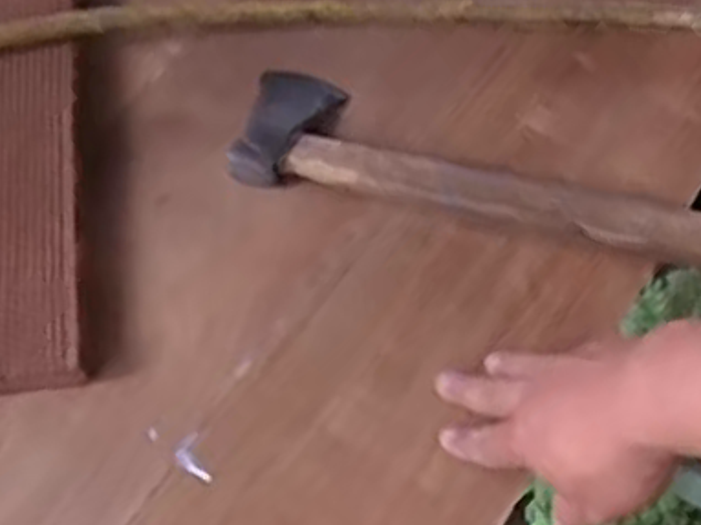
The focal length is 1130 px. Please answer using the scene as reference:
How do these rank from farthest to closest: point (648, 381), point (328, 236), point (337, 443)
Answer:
point (328, 236), point (337, 443), point (648, 381)

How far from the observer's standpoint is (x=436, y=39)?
0.749m

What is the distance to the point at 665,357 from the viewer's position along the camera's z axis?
451 millimetres

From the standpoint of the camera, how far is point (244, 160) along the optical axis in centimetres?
69.9

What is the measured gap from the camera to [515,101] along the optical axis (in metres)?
0.722

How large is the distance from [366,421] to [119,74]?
0.282 metres

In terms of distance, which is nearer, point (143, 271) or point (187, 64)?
point (143, 271)

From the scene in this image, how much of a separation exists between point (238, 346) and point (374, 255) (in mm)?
98

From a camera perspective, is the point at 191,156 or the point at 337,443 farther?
the point at 191,156

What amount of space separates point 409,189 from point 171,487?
0.219 meters

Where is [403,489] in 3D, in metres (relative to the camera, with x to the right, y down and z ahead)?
(0.029, 0.123, 0.610)

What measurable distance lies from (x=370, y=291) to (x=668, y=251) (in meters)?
0.177

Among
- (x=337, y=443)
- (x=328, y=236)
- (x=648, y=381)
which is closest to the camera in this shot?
(x=648, y=381)

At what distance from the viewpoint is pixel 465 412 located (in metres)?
0.617

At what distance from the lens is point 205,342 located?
656 millimetres

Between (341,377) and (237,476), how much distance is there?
0.079 metres

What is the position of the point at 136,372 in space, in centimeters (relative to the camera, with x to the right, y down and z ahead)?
(-12.0, 6.2, 65.0)

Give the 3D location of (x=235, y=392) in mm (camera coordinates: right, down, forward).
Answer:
(-64, 73, 641)

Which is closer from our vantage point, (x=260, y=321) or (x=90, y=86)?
(x=260, y=321)

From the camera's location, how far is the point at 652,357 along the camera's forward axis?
461mm

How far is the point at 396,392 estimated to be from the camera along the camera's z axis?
636mm

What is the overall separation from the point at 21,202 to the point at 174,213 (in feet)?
0.288

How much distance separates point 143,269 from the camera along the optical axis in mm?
678
